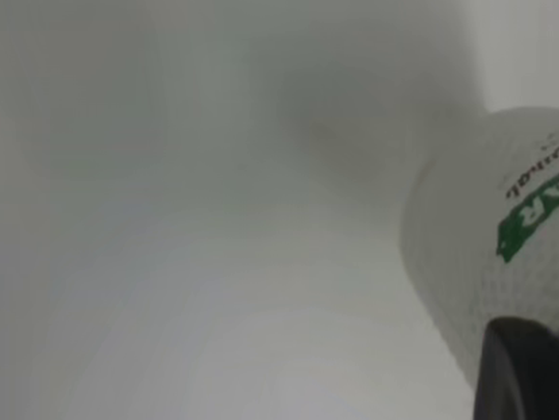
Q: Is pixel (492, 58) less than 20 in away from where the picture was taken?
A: Yes.
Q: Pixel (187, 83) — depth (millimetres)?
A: 261 mm.
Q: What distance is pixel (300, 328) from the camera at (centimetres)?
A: 28.4 cm.
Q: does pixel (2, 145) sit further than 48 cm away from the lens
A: No.
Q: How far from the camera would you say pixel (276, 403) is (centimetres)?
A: 28.8 cm.
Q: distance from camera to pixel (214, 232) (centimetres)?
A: 27.2 cm.
